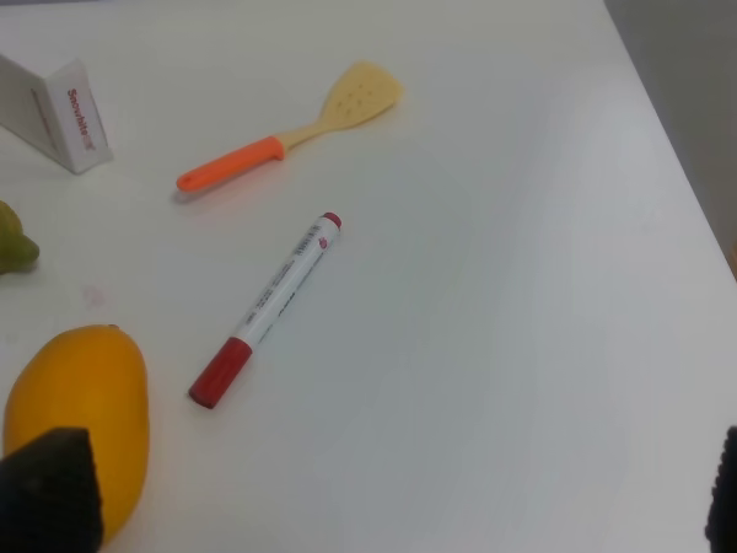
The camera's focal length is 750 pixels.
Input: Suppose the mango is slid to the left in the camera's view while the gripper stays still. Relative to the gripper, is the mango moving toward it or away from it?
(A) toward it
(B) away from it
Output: (B) away from it
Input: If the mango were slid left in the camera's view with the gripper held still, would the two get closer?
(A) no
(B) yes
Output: (A) no
